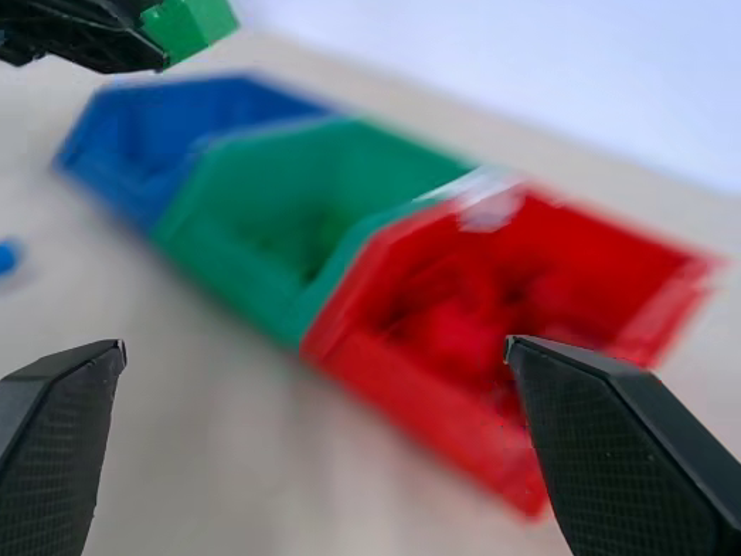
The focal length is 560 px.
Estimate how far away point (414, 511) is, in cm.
22.0
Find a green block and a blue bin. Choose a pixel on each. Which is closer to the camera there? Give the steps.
Green block: pixel (196, 17), depth ≈ 24.5 cm
Blue bin: pixel (136, 141), depth ≈ 40.4 cm
Compare the depths: 24.5 < 40.4
Closer: green block
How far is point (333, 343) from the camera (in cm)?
25.3
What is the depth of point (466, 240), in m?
0.304
